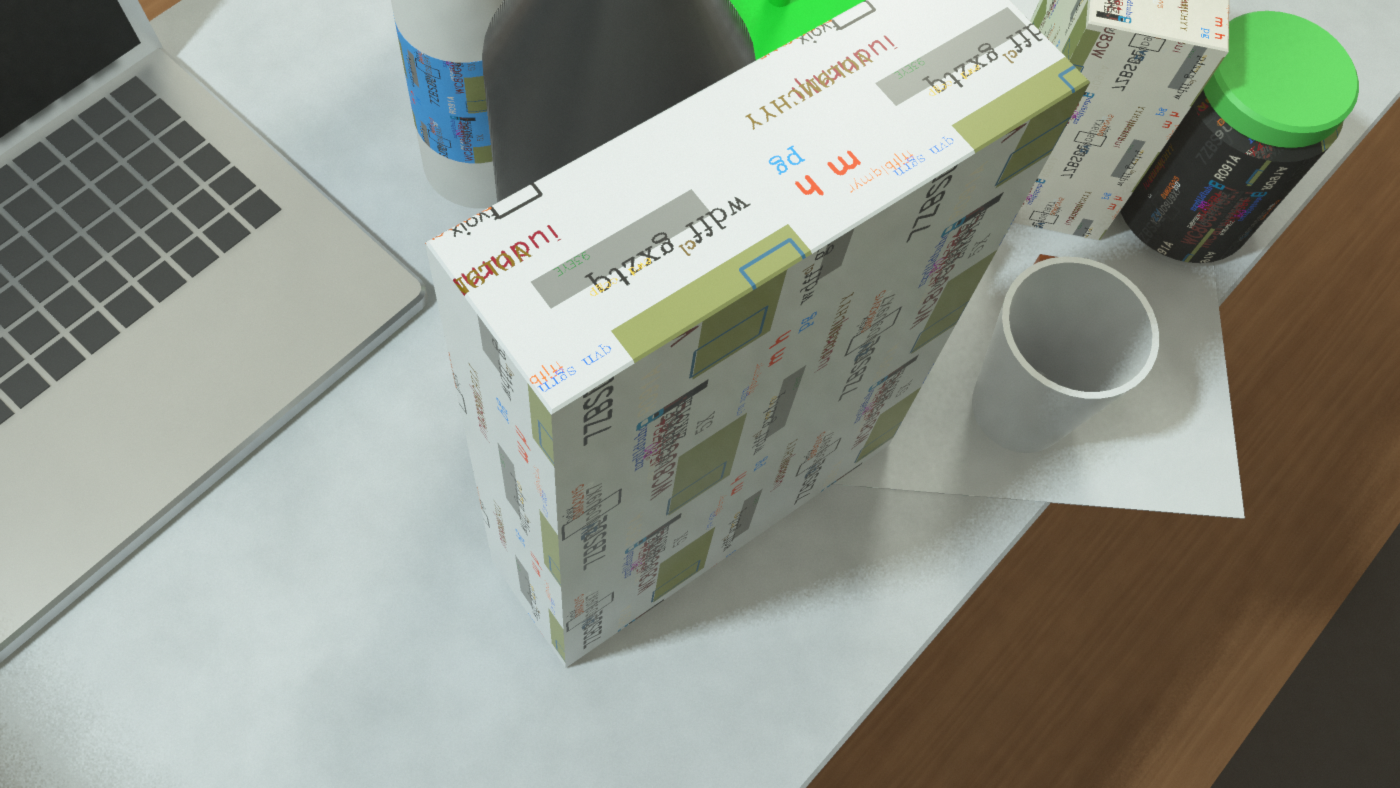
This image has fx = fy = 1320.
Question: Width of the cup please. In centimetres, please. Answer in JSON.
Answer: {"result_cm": 6.6}

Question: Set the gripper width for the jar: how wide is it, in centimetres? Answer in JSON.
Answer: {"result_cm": 6.2}

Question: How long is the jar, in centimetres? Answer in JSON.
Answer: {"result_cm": 12.7}

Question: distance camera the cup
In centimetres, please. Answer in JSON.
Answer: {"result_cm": 62.4}

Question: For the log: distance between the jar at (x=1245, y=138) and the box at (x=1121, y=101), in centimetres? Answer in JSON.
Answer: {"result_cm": 6.1}

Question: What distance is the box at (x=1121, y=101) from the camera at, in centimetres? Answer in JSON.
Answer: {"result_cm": 58.8}

